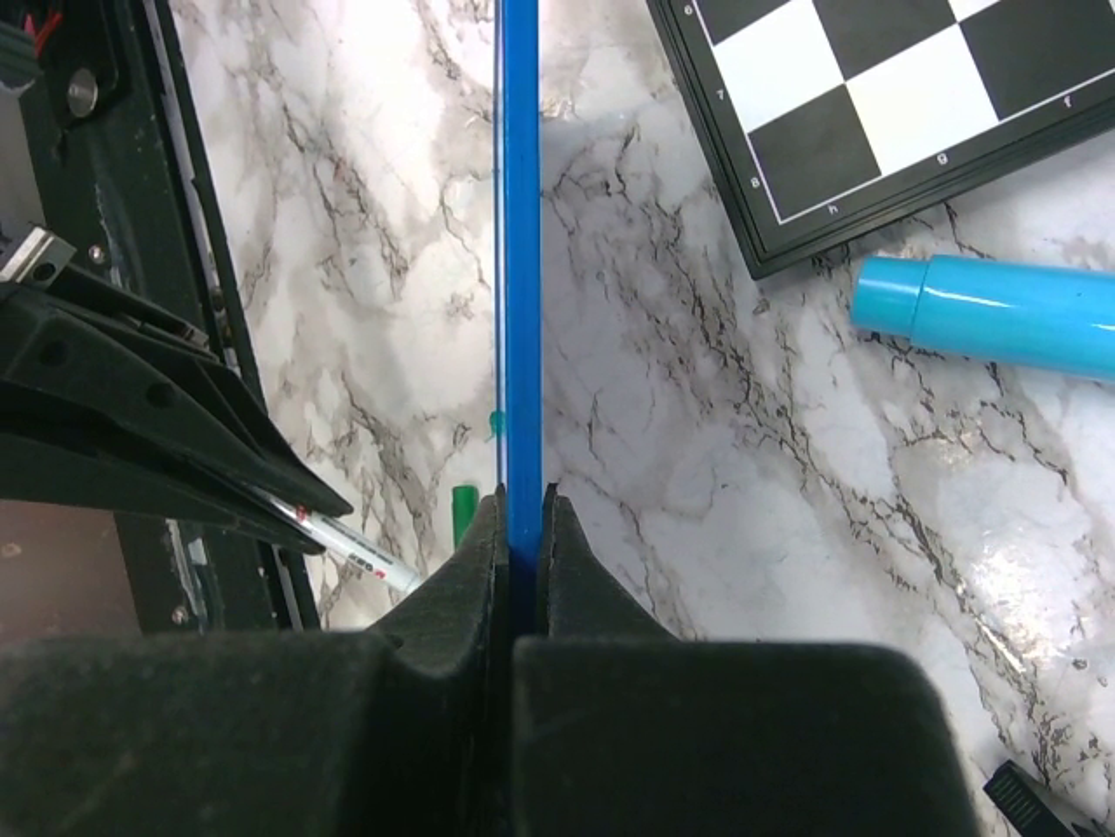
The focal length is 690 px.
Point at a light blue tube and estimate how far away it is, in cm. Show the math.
Pixel: (1047, 318)
Endpoints: (981, 358), (993, 261)
Apparent span = √((993 − 981)² + (358 − 261)²) = 98 px
Actual span ≈ 3.1 cm
Distance = focal length × actual span / apparent span = 690 × 3.1 / 98 = 21.8 cm
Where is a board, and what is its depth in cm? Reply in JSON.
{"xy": [845, 114], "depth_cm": 23.3}
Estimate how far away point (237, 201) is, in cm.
39.1
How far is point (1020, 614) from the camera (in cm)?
23.7
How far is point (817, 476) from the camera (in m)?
0.26
